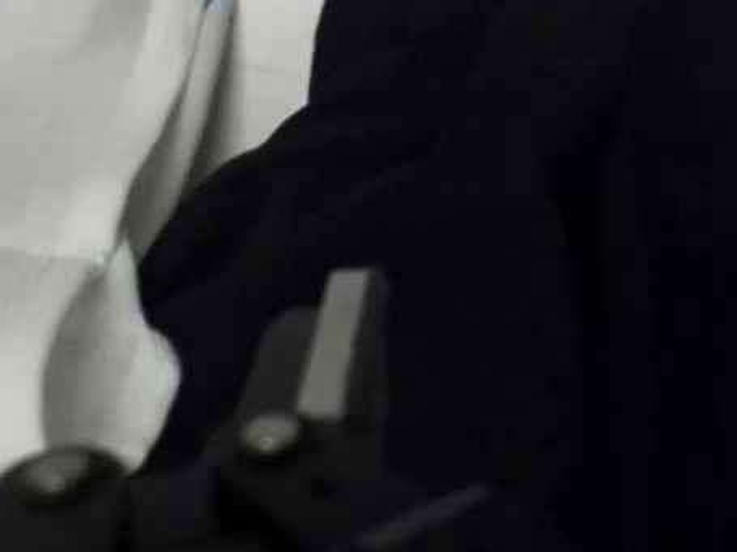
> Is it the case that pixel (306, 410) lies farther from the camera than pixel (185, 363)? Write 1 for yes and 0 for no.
0
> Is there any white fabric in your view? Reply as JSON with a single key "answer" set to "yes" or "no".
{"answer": "yes"}
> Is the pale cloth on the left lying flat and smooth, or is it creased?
It is creased, with loose folds.
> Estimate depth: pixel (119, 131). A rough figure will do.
roughly 314 mm
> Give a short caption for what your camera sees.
Gripper near black and white fabric
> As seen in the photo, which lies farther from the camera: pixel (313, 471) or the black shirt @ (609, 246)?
the black shirt @ (609, 246)
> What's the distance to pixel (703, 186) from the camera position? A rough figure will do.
roughly 324 mm
